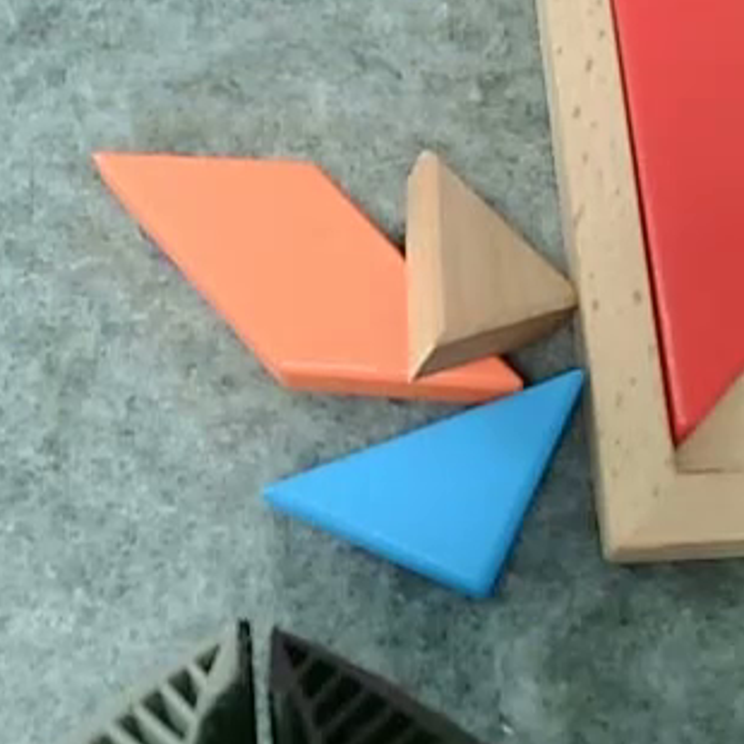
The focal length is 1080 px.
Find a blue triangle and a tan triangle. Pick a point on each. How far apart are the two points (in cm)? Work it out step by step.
Blue triangle: pixel (440, 486), depth ≈ 14.7 cm
Tan triangle: pixel (471, 277), depth ≈ 14.9 cm
Difference in the image plane ≈ 2.9 cm
Depth difference = 14.9 − 14.7 = 0.2 cm
Straight-line distance = √(difference in the image plane² + depth difference²) = √(2.9² + 0.2²) = 2.9 cm
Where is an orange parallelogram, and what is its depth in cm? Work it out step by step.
Position in the image: (286, 267)
Opposite edges: (237, 337), (366, 216)
Size in the image = √((366 − 237)² + (337 − 216)²) = 177 px
Real size ≈ 2.7 cm
Distance from the camera = focal length × real size / size in the image = 1080 × 2.7 / 177 = 16.5 cm
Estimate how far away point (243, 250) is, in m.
0.160
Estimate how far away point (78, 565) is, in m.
0.159
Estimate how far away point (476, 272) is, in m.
0.150
